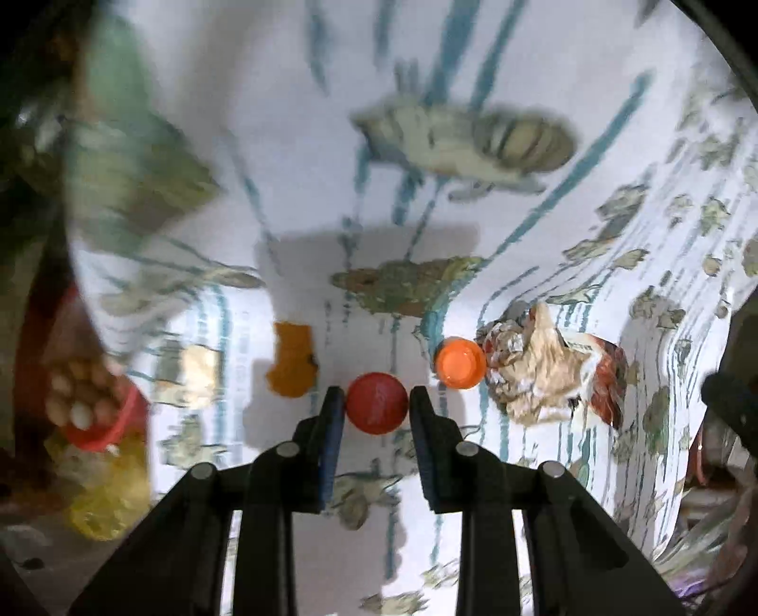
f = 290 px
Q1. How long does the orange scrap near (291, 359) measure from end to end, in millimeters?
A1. Roughly 44 mm.

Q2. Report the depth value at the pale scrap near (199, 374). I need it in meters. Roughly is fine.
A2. Roughly 0.15 m.

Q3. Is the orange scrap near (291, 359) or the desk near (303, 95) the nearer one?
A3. The desk.

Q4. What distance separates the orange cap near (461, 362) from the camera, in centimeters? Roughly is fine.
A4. Roughly 16 cm.

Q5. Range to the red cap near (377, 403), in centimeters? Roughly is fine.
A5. Roughly 12 cm.

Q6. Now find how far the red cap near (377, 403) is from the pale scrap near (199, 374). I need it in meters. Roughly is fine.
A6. Roughly 0.12 m.

